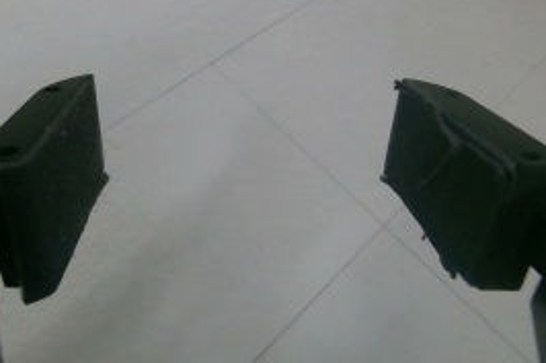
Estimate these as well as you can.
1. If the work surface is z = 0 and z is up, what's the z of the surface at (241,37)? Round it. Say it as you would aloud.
zero centimetres
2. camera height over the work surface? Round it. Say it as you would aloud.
fourteen centimetres
